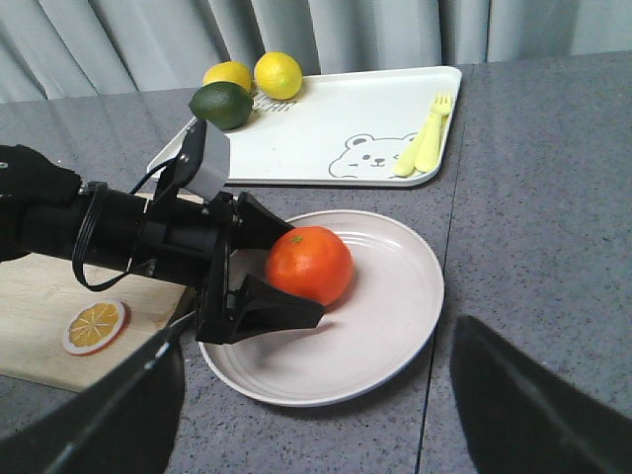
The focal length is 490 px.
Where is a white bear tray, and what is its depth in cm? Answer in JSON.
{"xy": [341, 133], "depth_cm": 61.3}
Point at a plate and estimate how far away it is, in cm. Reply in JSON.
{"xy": [376, 328], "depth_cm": 37.0}
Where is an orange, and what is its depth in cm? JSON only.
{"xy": [310, 262], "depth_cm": 36.7}
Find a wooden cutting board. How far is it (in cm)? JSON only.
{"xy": [42, 295], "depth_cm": 47.5}
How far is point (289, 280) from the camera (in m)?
0.368
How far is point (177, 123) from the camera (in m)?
0.751
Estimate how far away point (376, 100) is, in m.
0.659
